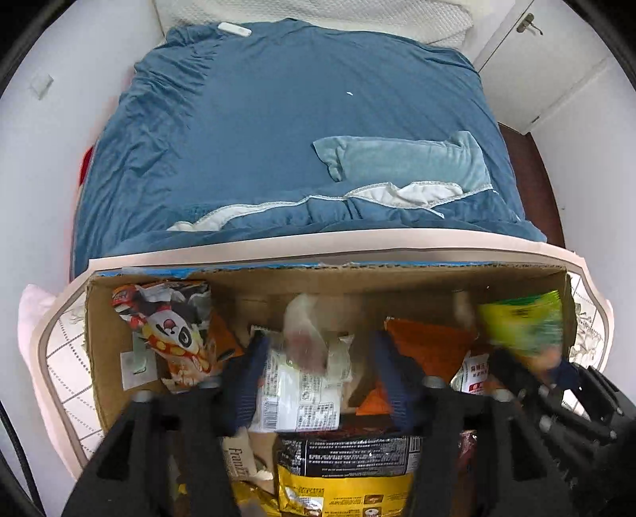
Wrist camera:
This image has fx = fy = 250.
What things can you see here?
There is a bed with blue bedding, a white door, a cardboard box, several colourful packages and a black gripper.
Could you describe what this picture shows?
A robot gripper is held over an open cardboard box of packaged goods, with a bed covered in blue bedding behind it.
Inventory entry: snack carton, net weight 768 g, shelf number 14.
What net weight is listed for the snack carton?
The listed net weight is 768 g.
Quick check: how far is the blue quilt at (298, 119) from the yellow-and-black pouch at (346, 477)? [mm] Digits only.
760
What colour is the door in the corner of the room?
White
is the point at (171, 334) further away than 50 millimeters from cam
Yes
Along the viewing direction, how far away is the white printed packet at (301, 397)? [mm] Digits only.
174
